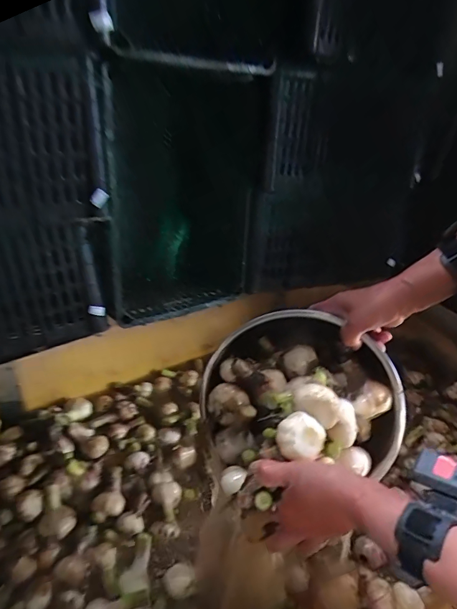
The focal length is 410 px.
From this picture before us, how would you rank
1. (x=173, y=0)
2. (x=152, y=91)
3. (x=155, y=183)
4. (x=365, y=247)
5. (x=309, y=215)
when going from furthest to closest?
(x=365, y=247) → (x=309, y=215) → (x=155, y=183) → (x=152, y=91) → (x=173, y=0)

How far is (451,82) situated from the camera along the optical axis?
0.90 metres

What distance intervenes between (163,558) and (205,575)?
0.293 feet

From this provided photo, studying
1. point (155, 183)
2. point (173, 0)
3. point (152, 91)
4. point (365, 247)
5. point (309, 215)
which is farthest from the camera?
point (365, 247)

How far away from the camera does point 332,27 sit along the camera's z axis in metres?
0.67

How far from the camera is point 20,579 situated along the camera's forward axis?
61.7cm

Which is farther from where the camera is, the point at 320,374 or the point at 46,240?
the point at 46,240

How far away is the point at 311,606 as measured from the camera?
614 mm

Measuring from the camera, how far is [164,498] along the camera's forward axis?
0.72 metres

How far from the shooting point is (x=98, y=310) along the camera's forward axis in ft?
2.39

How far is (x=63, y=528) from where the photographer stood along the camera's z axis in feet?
2.21

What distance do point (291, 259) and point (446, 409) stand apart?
0.53m

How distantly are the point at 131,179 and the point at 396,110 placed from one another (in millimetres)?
582

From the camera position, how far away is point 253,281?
3.025 feet

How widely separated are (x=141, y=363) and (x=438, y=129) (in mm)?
875

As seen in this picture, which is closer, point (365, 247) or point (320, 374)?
point (320, 374)

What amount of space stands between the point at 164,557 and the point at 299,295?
0.69 m

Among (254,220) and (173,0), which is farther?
(254,220)

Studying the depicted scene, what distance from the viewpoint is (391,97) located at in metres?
0.85

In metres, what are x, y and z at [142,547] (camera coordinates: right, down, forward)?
(-0.137, 0.385, 0.652)

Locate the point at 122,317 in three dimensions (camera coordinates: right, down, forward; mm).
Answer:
(-200, 24, 774)

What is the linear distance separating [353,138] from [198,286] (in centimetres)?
45.2

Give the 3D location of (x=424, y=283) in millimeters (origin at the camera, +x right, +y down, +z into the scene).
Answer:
(222, -24, 464)
